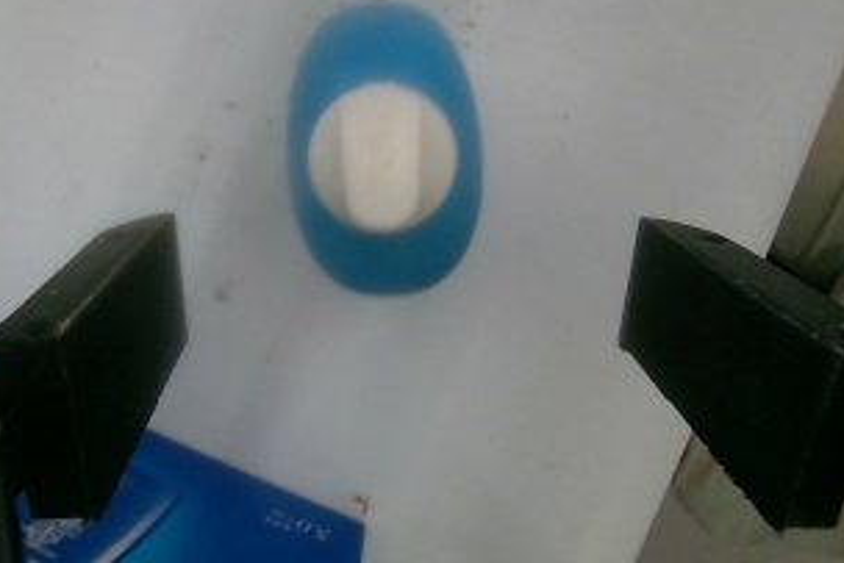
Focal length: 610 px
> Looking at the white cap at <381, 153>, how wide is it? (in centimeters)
~3.3 cm.
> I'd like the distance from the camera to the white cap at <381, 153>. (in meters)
~0.124 m.
